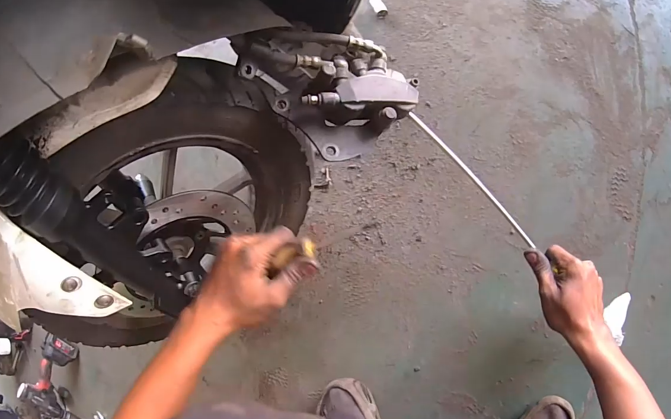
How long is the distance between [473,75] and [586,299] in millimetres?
375

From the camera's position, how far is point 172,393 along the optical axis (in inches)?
11.58

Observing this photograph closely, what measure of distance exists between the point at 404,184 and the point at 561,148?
25.6 centimetres

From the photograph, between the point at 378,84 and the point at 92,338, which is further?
the point at 92,338

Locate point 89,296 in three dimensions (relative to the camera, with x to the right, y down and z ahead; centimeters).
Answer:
(-22.9, 7.7, 28.0)

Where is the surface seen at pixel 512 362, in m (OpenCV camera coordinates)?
(0.270, 0.224, 0.472)

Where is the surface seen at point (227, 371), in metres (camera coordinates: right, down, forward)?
(-0.210, 0.314, 0.644)

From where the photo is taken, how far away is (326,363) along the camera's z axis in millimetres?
578

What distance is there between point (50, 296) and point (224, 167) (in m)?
0.497

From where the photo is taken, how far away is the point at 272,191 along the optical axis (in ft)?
1.611

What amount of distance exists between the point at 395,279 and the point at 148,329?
383 millimetres

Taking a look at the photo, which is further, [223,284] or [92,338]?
[92,338]

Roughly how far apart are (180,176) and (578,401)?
2.861 feet

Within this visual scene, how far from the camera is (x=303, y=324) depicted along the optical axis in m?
0.599

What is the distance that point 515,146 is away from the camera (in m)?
0.503

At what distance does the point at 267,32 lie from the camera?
0.299 metres

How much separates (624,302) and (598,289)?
13.2 centimetres

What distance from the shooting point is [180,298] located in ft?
1.274

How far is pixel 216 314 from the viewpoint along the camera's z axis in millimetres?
337

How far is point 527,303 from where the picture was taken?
1.557 feet
